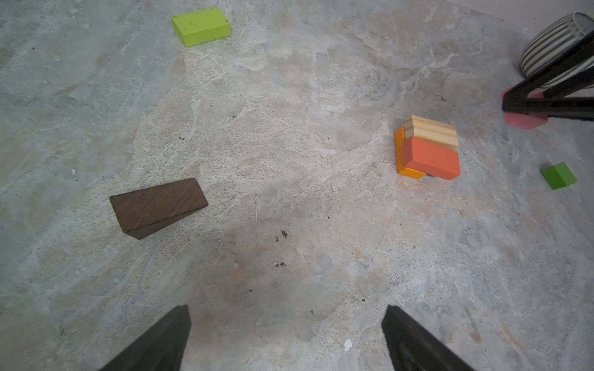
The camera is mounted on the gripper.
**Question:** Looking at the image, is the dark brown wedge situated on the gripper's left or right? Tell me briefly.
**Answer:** Left.

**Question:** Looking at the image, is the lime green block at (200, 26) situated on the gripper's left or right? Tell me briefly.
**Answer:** Left.

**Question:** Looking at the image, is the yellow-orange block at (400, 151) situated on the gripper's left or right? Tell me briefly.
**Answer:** Right.

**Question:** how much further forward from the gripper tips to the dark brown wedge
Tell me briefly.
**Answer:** Around 3.4 inches forward.

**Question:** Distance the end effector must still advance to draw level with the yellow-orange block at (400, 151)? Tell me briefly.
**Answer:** I'd say 7.4 inches.

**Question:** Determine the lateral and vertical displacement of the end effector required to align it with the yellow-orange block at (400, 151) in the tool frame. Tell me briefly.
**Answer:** Move 5.6 inches right and 0.8 inches up.

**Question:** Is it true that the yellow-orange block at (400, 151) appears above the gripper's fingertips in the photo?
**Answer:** Yes.

